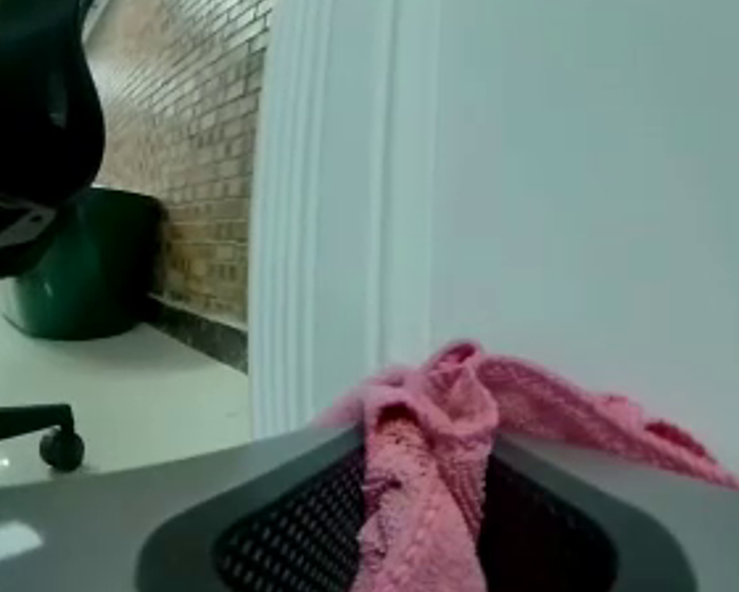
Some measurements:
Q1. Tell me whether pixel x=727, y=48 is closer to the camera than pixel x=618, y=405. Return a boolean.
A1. True

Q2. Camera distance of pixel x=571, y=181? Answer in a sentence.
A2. Pixel x=571, y=181 is at a depth of 3.5 inches.

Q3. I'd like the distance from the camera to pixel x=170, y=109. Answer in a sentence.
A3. Pixel x=170, y=109 appears at a camera distance of 59.8 inches.

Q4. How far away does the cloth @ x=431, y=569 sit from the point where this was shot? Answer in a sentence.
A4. The estimated depth of the cloth @ x=431, y=569 from the camera is 3.2 inches.

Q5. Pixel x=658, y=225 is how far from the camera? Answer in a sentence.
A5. Pixel x=658, y=225 appears at a camera distance of 3.0 inches.

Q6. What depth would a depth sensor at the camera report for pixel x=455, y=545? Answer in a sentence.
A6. The depth of pixel x=455, y=545 is 3.4 inches.

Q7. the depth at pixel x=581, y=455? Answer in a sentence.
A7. Relative to the camera, pixel x=581, y=455 sits at a depth of 3.2 inches.

